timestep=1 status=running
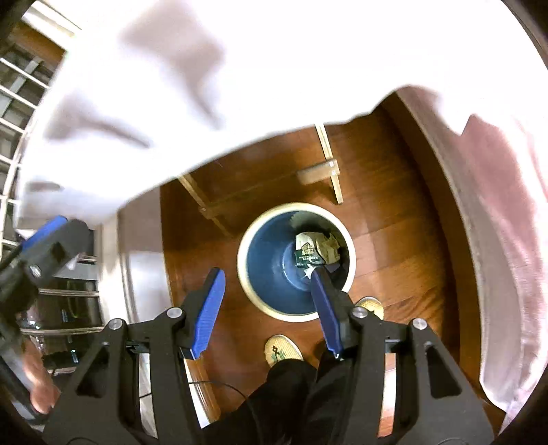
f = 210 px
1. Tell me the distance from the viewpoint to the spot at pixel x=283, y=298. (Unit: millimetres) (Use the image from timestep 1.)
528 mm
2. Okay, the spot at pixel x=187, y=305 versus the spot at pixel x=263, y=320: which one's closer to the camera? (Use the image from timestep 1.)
the spot at pixel x=187, y=305
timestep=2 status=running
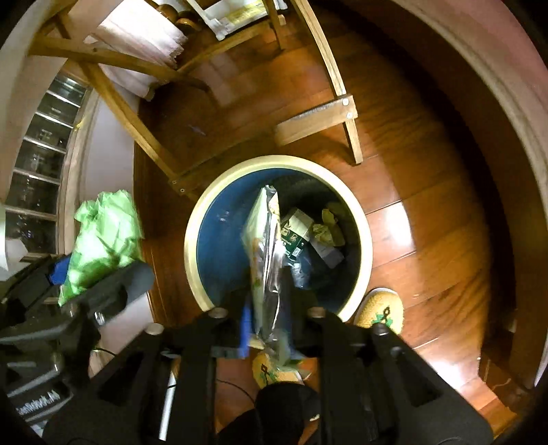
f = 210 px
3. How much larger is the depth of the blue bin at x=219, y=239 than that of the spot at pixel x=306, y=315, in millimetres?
272 mm
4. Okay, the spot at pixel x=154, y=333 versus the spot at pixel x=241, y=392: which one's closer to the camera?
the spot at pixel x=154, y=333
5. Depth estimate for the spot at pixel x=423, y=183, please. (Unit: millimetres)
409 mm
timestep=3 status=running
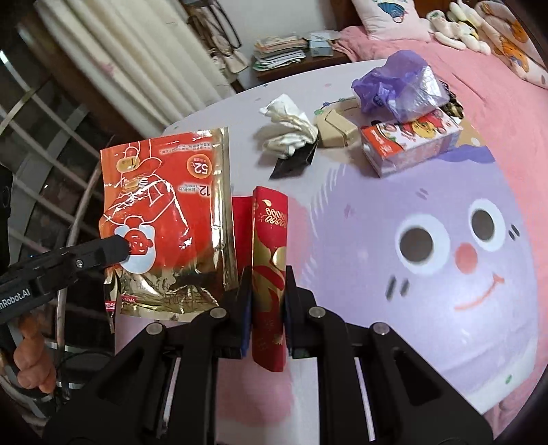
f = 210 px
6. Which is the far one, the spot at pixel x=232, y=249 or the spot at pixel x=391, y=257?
the spot at pixel x=391, y=257
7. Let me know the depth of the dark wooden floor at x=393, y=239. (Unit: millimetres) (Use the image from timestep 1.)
588 mm
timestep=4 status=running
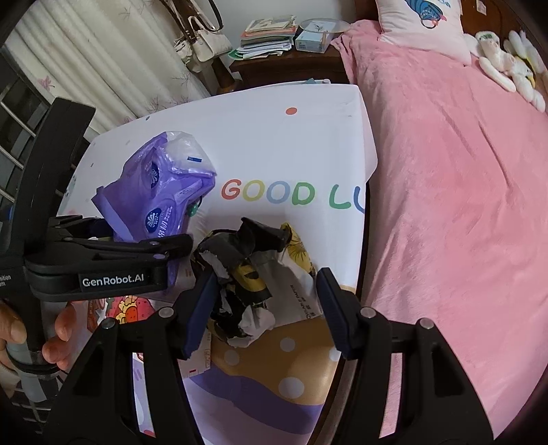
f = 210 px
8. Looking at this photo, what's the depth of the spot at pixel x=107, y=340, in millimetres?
51 mm
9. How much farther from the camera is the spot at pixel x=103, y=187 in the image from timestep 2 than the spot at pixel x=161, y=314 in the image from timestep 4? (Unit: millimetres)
427 mm
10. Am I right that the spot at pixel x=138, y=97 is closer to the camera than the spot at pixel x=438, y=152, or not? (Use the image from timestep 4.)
nope
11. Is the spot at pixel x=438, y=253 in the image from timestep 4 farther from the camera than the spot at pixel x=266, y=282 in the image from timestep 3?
yep
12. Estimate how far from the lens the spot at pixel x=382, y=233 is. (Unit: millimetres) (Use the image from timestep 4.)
319 mm
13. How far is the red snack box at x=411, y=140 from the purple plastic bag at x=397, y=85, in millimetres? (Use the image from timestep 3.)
73 mm
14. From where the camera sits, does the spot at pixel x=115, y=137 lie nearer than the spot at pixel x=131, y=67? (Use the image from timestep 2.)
nope
